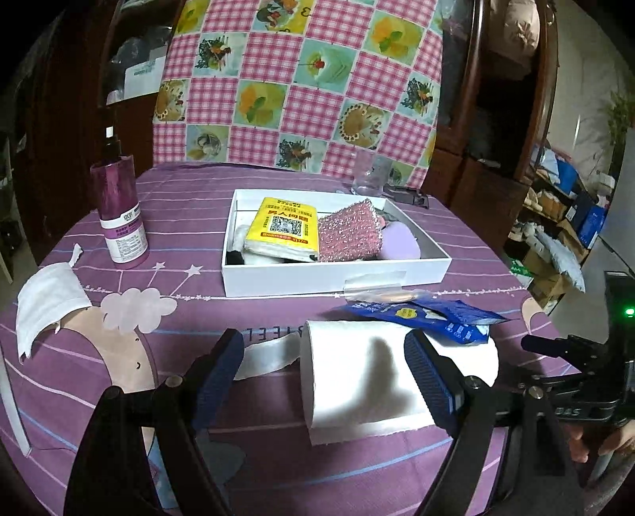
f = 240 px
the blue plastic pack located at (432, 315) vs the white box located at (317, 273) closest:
The blue plastic pack.
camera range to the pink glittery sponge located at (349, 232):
270 mm.
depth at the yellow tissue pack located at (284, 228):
234 mm.
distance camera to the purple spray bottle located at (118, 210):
189 mm.
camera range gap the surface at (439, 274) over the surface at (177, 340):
115 mm.
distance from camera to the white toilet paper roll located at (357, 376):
120 mm.
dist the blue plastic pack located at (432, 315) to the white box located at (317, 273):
115 mm.
